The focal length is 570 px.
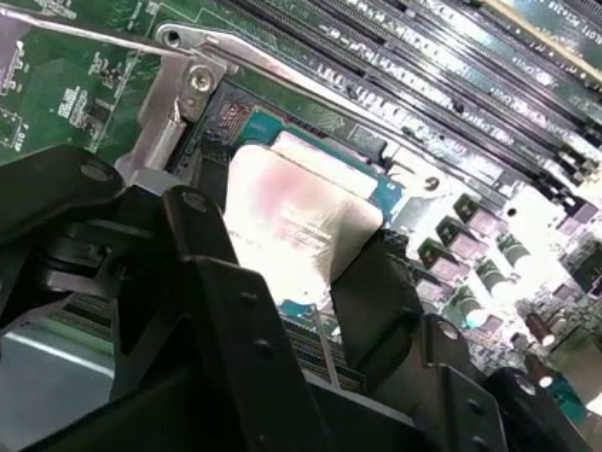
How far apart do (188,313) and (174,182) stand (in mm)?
47

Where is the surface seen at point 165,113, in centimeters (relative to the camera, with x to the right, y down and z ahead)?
(-4.0, -3.3, 16.5)

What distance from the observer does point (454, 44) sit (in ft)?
0.553

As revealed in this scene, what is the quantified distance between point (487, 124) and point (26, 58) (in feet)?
0.461

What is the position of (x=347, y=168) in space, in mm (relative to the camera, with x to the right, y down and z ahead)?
(11, -14, 143)

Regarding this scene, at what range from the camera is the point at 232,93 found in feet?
0.542

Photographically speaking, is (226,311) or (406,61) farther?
(406,61)

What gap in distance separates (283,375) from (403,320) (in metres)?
0.059

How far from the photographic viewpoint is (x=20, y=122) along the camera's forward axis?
0.167 meters

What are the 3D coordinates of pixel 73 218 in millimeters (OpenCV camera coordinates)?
(-38, -1, 92)

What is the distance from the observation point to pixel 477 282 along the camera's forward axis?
8.42 inches

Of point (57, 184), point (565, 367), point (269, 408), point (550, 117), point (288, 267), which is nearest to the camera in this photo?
point (269, 408)

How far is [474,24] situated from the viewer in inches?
6.55

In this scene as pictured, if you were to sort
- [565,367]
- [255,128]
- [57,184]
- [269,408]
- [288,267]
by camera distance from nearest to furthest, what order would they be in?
1. [269,408]
2. [57,184]
3. [255,128]
4. [288,267]
5. [565,367]

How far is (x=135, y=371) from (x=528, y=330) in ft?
0.587

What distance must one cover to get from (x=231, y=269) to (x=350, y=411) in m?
0.029

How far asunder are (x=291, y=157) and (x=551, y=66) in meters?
0.089

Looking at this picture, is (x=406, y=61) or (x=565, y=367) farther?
(x=565, y=367)

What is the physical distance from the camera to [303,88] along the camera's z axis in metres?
0.170

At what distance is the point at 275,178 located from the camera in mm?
141

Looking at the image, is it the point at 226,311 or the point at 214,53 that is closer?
the point at 226,311

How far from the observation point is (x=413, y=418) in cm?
9.6

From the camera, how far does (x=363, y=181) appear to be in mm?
145
